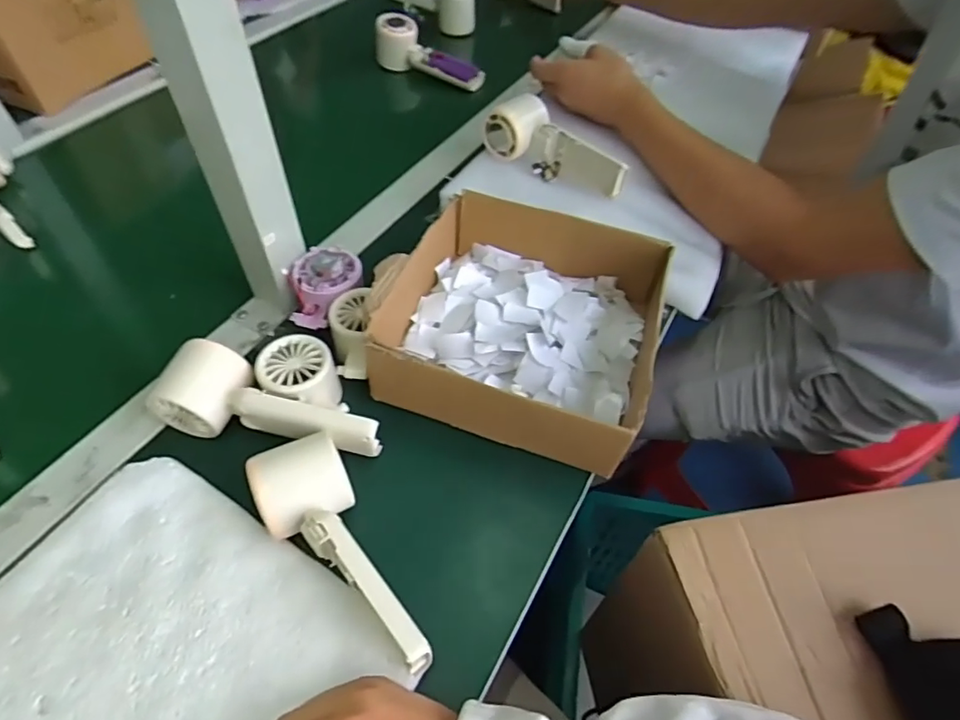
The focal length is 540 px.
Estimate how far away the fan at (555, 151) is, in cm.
57.7
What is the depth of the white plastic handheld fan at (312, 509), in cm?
32.9
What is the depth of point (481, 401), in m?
0.424
